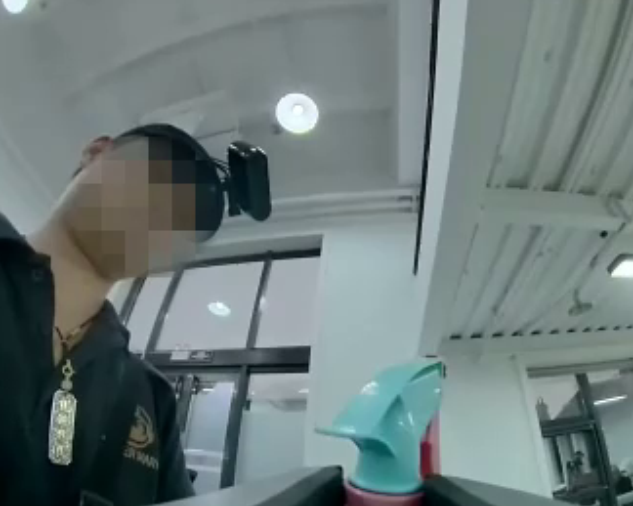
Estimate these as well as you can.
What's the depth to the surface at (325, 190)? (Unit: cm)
It's roughly 393.5 cm from the lens.
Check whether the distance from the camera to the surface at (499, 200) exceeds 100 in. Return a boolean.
false
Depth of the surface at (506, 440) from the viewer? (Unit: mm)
The depth is 2043 mm.
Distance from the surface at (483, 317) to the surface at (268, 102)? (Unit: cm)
Around 364.6 cm.
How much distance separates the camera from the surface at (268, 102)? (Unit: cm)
Roughly 386.0 cm.
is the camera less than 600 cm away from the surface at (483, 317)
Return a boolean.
true
